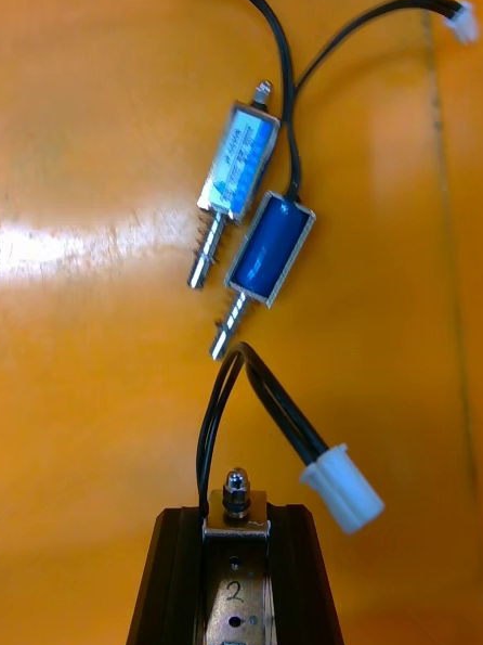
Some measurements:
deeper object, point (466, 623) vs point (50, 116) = Point (466, 623)
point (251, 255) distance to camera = 12.3 cm
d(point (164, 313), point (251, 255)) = 3.7 cm
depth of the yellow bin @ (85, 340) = 14.2 cm
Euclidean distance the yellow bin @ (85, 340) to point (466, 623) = 17.1 cm
